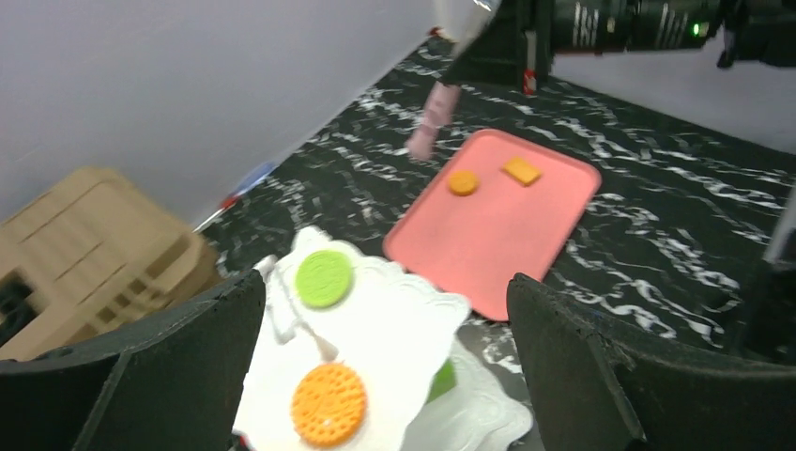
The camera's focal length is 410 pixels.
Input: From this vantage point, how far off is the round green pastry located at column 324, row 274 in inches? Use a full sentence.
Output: The camera depth at the round green pastry located at column 324, row 274 is 12 inches.
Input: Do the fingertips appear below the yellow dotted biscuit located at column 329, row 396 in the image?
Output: No.
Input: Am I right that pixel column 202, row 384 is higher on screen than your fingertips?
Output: No.
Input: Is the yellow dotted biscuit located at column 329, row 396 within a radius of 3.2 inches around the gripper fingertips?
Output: no
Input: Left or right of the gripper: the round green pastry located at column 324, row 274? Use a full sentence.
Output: To grasp the round green pastry located at column 324, row 274, the jaws have to slide left.
